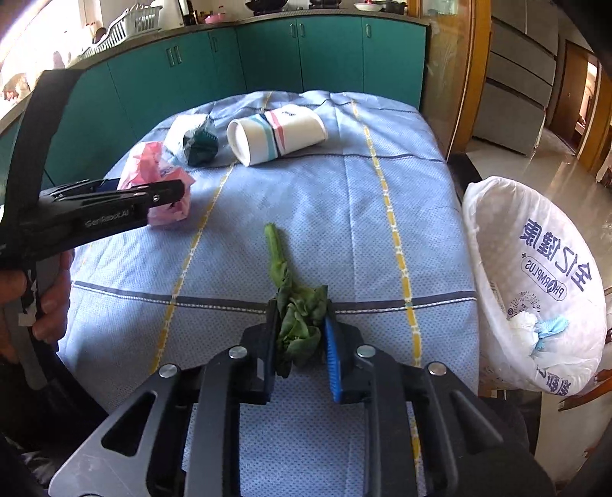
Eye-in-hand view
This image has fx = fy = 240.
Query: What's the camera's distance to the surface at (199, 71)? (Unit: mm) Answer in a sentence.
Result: The depth at the surface at (199, 71) is 881 mm.
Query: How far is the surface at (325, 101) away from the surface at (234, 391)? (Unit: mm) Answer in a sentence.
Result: The Euclidean distance from the surface at (325, 101) to the surface at (234, 391) measures 392 mm.
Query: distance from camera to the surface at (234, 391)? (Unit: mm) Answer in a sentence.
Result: The surface at (234, 391) lies at roughly 60 mm from the camera.
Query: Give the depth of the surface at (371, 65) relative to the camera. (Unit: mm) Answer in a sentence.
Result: Seen from the camera, the surface at (371, 65) lies at a depth of 1171 mm.
